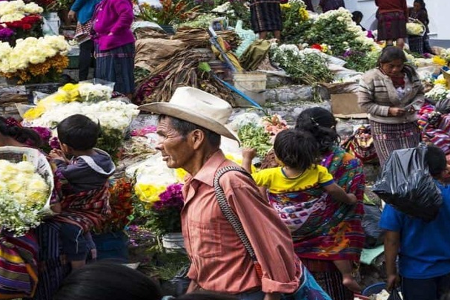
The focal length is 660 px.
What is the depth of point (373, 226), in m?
5.527
